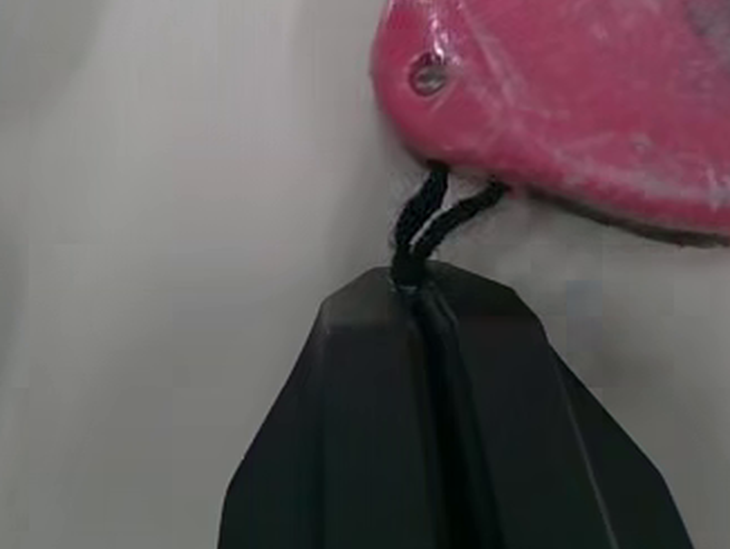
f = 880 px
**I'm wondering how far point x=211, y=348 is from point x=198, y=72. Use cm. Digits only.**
3.5

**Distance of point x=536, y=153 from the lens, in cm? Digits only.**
8.9

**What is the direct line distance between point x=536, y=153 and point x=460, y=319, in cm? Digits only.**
2.1

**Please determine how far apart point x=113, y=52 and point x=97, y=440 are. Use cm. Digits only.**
4.9

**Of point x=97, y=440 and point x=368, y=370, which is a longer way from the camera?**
point x=97, y=440

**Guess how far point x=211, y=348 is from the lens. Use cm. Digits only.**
10.5

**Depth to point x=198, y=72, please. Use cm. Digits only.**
10.9

